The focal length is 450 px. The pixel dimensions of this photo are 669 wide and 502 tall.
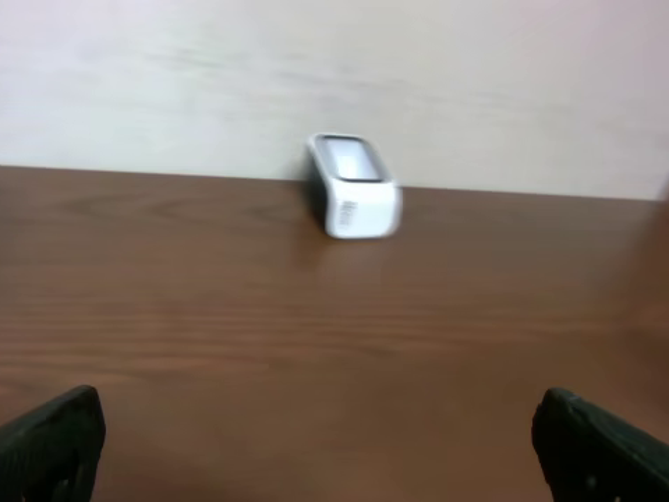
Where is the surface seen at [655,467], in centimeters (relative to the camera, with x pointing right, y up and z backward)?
(4.4, -3.0, -6.4)

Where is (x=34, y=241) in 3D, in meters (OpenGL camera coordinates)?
(-0.274, 0.008, -0.399)

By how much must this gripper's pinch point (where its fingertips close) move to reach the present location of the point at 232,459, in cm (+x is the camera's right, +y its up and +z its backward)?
(-5.7, -9.1, -17.2)

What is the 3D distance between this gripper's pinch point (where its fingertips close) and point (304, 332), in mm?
285

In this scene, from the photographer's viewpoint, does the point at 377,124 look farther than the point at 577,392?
Yes

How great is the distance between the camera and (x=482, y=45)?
629 millimetres

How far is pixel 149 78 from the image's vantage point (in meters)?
0.499

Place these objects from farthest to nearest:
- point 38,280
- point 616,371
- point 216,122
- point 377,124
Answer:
1. point 377,124
2. point 216,122
3. point 616,371
4. point 38,280

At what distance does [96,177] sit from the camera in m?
0.524

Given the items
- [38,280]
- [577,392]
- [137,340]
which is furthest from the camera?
[577,392]

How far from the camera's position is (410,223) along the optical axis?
23.80 inches

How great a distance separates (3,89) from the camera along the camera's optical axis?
17.82 inches

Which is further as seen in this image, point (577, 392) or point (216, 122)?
point (216, 122)

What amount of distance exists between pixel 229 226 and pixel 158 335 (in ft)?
0.598

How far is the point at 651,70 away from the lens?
2.520 ft

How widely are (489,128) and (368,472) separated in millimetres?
585

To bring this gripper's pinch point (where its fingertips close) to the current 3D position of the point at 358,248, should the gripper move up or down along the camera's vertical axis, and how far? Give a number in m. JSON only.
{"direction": "up", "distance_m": 0.036}

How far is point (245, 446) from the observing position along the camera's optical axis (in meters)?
0.276

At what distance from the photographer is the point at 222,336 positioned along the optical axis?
351 millimetres

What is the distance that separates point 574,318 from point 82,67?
588 millimetres

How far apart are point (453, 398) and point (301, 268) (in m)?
0.189

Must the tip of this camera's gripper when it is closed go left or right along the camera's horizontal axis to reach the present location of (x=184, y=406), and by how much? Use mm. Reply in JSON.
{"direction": "left", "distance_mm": 93}

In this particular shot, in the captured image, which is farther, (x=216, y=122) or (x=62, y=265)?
(x=216, y=122)

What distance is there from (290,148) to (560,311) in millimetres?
382

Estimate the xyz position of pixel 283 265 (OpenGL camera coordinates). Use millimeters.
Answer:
(-52, -15, -454)

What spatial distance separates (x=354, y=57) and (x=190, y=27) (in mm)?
202

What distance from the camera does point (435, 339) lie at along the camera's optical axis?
0.408 meters
